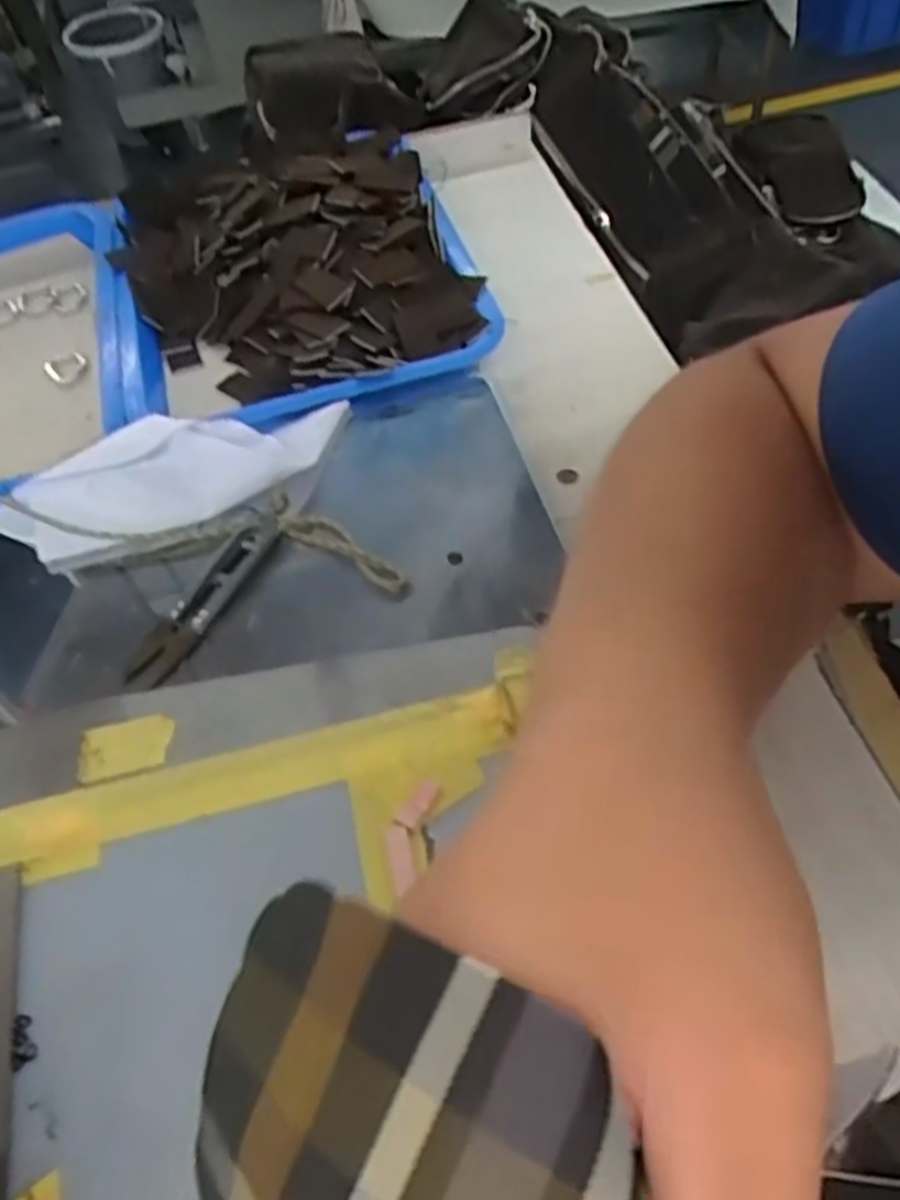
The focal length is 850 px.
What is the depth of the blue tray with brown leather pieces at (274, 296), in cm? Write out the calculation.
Edges: (153, 328), (460, 241)
Real size ≈ 21.0 cm
Size in the image = √((460 − 153)² + (328 − 241)²) = 319 px
Depth = focal length × real size ÷ size in the image = 850 × 21.0 ÷ 319 = 56.0 cm
